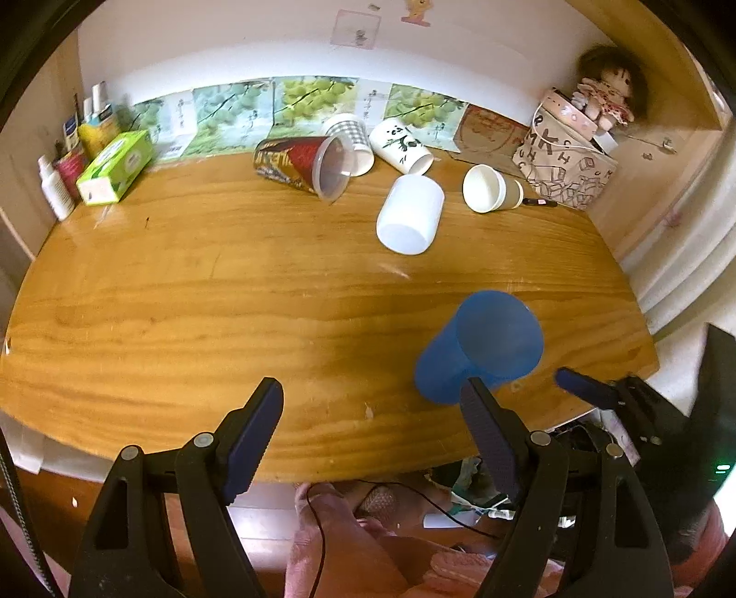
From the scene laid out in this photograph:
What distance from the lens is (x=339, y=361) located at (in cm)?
24.0

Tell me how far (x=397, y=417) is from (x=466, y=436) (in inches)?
2.64

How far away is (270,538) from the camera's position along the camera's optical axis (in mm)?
642

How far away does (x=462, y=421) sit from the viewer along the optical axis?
0.230m

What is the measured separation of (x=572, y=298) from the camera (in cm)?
34.2

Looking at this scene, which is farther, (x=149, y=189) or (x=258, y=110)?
(x=258, y=110)

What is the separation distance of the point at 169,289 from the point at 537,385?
1.326ft

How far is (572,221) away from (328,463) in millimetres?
615

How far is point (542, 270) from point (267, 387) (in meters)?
0.396

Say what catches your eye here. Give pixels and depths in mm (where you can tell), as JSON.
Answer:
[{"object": "green tissue box", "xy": [115, 165]}, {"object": "patterned bag", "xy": [566, 169], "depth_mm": 404}, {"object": "doll", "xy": [607, 91]}]

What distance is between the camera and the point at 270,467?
0.185 meters

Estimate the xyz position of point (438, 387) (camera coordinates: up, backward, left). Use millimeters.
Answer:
(-60, -202, -52)

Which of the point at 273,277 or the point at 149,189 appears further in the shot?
the point at 149,189

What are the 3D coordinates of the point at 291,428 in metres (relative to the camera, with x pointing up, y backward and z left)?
(-0.096, -0.204, 0.061)

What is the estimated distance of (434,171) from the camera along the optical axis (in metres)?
0.422

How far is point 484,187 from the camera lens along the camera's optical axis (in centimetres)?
35.9

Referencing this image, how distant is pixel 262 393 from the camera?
0.098 metres

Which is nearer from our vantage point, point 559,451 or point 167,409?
point 559,451
